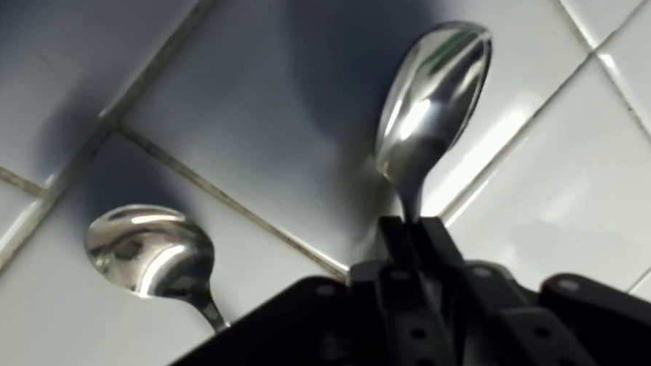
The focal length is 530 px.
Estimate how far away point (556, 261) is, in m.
0.219
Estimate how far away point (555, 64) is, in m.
0.178
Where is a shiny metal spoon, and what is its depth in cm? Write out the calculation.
Location: (441, 75)
Edges: (394, 185), (466, 22)
Span in pixels = √((466 − 394)² + (185 − 22)²) = 178 px
Real span ≈ 5.1 cm
Distance = focal length × real span / span in pixels = 530 × 5.1 / 178 = 15.2 cm
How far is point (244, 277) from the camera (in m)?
0.174
